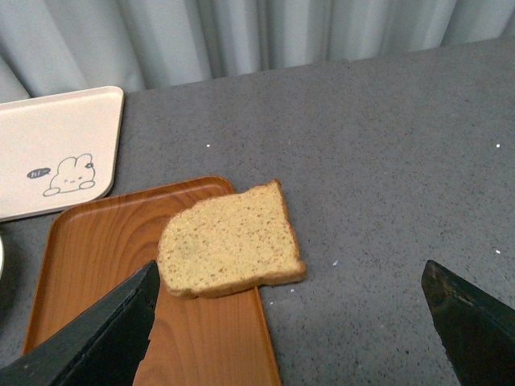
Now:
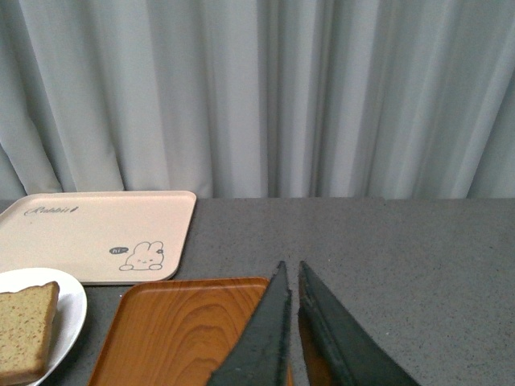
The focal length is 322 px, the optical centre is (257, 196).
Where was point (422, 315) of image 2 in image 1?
[394, 188]
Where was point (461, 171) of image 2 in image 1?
[436, 12]
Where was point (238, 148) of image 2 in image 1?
[159, 17]
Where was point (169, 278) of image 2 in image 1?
[105, 195]
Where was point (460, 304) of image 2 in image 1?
[434, 169]
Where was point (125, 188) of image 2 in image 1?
[30, 95]
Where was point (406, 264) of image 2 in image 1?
[375, 133]
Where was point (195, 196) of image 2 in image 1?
[122, 91]
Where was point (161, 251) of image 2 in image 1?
[90, 164]
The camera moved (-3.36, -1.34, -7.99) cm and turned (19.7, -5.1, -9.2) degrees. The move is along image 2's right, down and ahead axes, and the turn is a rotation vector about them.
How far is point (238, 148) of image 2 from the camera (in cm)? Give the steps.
Same point in image 1: (159, 17)
Lens distortion: small
With the camera's turn undone = (159, 17) rotated by (-19.7, 5.1, 9.2) degrees = (217, 135)
Disparity in x = 217 − 238 = -21 px
Pixels from centre = 217 − 257 = -40 px
Depth = (focal length × move right − pixels from centre × move ahead) ÷ disparity = (322 × (-3.36) − (-40) × (-7.99)) ÷ (-21) = (-1081.92 − 319.6) ÷ (-21) = -1401.52 ÷ (-21) = 66.7 cm
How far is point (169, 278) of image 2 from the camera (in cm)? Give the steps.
Same point in image 1: (105, 195)
Lens distortion: small
With the camera's turn undone = (105, 195) rotated by (-19.7, 5.1, 9.2) degrees = (126, 284)
Disparity in x = 126 − 169 = -43 px
Pixels from centre = 126 − 257 = -131 px
Depth = (focal length × move right − pixels from centre × move ahead) ÷ disparity = (322 × (-3.36) − (-131) × (-7.99)) ÷ (-43) = (-1081.92 − 1046.69) ÷ (-43) = -2128.61 ÷ (-43) = 49.5 cm
